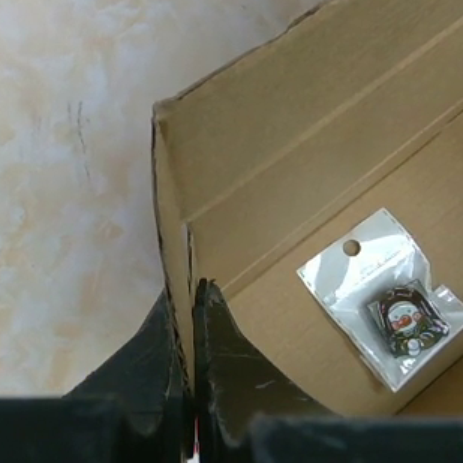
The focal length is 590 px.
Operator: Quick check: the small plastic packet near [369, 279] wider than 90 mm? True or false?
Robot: false
